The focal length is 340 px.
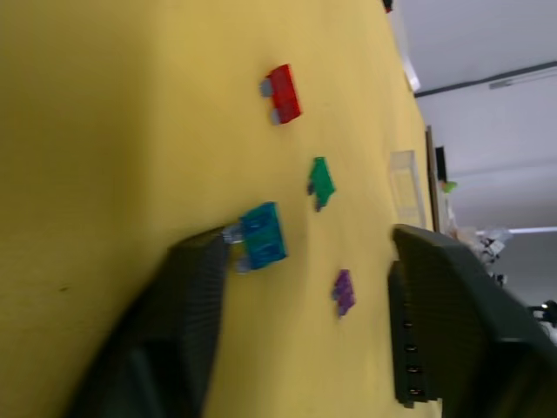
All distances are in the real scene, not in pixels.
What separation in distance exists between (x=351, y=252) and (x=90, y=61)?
15.8 cm

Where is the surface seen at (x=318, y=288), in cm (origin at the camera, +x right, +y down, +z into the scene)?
(1.9, 3.7, 14.6)

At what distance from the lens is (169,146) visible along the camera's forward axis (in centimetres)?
7.9

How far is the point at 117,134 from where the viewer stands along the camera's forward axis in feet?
0.22

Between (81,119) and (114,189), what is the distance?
0.01 meters

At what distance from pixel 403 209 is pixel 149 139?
0.984ft

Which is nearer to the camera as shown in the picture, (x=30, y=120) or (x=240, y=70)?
(x=30, y=120)

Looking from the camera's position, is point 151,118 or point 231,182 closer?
point 151,118

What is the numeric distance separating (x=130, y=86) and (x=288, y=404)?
0.11 meters

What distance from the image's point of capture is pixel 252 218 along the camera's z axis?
3.95 inches

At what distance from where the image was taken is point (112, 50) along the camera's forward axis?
0.07 m

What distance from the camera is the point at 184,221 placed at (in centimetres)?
8.1

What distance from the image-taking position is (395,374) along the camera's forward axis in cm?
24.5

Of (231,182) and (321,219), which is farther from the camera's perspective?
(321,219)

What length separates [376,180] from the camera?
0.27 metres

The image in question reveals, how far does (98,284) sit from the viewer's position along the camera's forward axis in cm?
6.1

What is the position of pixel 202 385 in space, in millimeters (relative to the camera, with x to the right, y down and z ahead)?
(-13, 33, 62)

